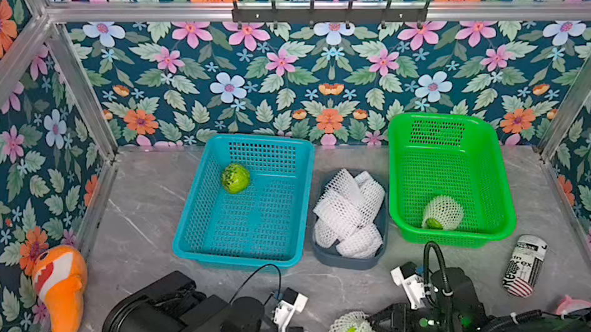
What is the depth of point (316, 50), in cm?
104.2
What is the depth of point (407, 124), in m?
1.170
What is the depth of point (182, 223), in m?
0.953
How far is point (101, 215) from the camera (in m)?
1.109
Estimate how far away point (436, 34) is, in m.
1.013
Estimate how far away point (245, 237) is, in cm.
104.4
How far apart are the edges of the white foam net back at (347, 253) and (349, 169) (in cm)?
19.7
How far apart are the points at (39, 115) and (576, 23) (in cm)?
116.7
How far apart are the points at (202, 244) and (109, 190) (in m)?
0.322
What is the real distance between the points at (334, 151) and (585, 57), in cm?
62.6
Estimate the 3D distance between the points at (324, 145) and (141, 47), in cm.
52.4
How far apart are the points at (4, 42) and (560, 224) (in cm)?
123.9
